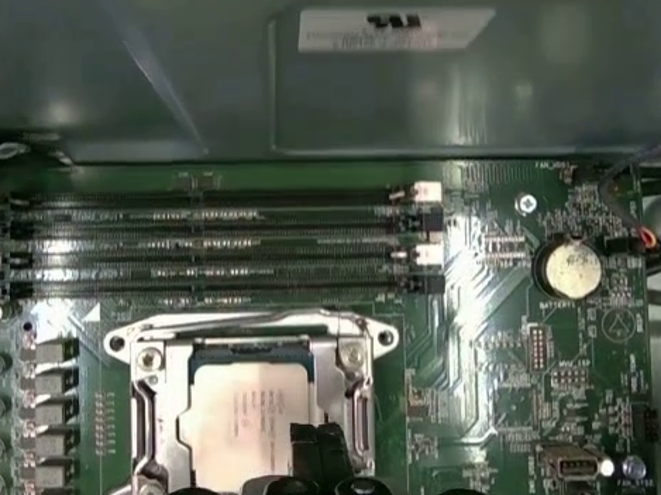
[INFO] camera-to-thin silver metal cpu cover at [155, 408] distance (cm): 19
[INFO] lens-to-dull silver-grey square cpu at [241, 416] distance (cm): 19
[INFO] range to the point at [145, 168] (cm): 19
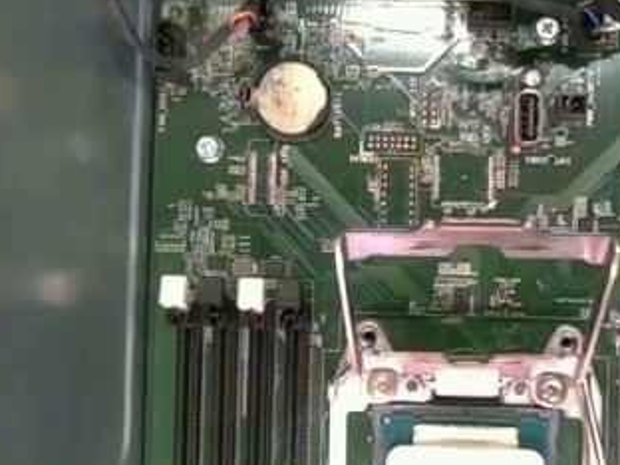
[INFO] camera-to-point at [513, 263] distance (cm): 21
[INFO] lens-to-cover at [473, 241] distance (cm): 22
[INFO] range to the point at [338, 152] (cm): 22
